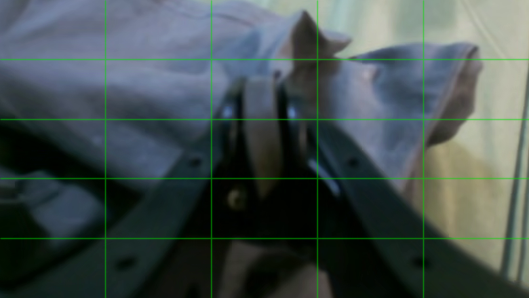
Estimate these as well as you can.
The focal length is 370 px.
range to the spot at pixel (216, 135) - 9.4 cm.
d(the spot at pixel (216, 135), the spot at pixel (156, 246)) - 3.8 cm.
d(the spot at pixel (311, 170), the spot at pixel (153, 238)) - 4.1 cm.
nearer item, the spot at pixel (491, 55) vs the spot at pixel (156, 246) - The spot at pixel (156, 246).
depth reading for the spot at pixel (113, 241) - 6.4 cm.
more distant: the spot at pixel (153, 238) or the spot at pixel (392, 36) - The spot at pixel (392, 36).
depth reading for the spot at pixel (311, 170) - 9.0 cm.
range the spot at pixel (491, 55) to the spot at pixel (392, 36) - 6.3 cm.
